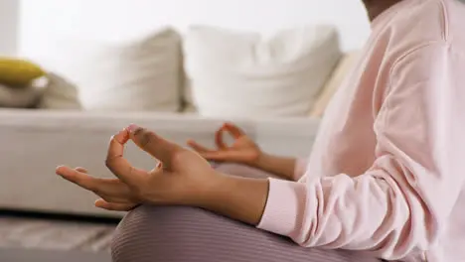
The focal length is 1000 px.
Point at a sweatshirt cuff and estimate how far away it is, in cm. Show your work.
Position in the image: (283, 207)
Edges: (276, 233), (291, 182)
Apparent span = √((291 - 276)² + (233 - 182)²) = 53 px
True span ≈ 5.7 cm
Distance from the camera = focal length · true span / apparent span = 1000 · 5.7 / 53 = 107.5 cm
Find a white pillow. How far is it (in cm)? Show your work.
Position in the image: (257, 70)
Edges: (188, 76), (337, 61)
Apparent span = √((337 - 188)² + (76 - 61)²) = 150 px
True span ≈ 50.3 cm
Distance from the camera = focal length · true span / apparent span = 1000 · 50.3 / 150 = 335.3 cm
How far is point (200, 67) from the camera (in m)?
3.495
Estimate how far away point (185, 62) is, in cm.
364.3
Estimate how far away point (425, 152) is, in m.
1.050
